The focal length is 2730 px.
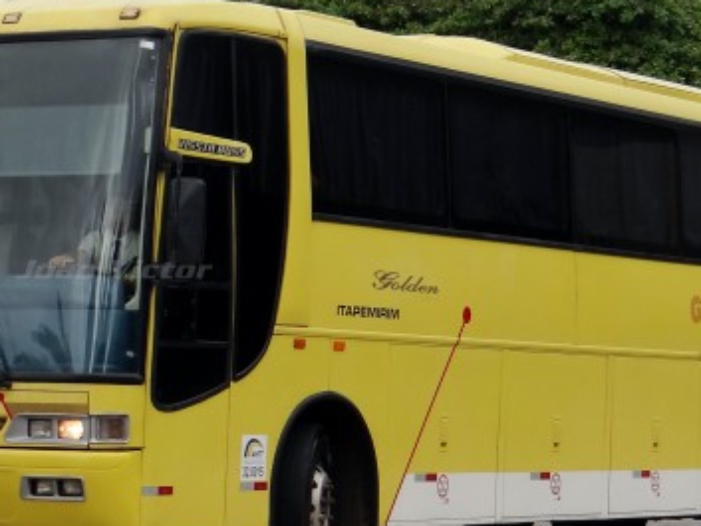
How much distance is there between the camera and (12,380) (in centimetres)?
1513

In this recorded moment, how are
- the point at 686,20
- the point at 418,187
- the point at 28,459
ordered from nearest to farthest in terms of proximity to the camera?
the point at 28,459
the point at 418,187
the point at 686,20

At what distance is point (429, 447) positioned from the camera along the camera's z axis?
1778 centimetres

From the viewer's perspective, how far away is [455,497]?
18035 mm

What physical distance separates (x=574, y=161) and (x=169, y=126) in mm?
5152

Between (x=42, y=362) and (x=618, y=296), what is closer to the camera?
(x=42, y=362)

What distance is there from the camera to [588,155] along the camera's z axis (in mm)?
19962

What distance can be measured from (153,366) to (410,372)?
2862mm

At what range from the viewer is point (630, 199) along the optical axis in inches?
806

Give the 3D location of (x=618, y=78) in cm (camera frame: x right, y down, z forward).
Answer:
(207, -143, 2109)

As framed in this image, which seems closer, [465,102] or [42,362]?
[42,362]

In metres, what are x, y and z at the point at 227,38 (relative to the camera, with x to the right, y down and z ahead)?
(-0.72, -1.31, 15.90)

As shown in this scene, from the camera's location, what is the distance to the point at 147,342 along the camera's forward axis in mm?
15095

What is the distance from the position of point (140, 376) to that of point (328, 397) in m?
1.91

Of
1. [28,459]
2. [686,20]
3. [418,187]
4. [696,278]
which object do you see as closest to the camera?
[28,459]

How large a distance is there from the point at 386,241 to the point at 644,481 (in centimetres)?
423

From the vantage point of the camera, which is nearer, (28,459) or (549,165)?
(28,459)

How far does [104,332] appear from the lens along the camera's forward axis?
15041mm

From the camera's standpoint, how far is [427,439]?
1776 centimetres

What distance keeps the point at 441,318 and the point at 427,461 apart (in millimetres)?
949

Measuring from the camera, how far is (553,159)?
19434 millimetres

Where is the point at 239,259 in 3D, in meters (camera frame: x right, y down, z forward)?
(-0.65, -0.02, 15.87)

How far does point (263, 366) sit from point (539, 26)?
132 ft
